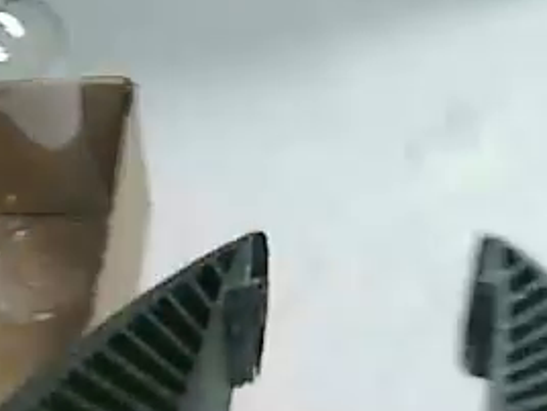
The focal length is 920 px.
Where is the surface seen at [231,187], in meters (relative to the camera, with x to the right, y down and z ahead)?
(-0.014, -0.006, 0.316)

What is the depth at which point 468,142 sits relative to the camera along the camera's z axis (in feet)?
1.070

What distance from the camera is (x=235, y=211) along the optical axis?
1.008 feet

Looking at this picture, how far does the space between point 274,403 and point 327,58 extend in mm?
160

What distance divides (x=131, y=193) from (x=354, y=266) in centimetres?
7.4

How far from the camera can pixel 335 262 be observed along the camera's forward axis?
289 mm

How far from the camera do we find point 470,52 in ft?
1.202

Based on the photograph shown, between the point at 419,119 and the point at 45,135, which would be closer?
the point at 45,135

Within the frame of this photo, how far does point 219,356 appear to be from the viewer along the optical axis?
0.118 m

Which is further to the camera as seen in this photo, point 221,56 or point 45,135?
point 221,56

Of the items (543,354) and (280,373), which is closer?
(543,354)

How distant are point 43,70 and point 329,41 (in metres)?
0.173

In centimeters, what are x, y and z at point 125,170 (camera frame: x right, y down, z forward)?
(-4.0, -0.9, 25.1)

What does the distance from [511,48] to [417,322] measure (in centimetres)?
14.8

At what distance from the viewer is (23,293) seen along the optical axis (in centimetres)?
28.5

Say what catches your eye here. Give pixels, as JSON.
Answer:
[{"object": "box", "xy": [119, 189]}]

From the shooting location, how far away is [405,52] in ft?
1.208

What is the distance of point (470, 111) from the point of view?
339mm
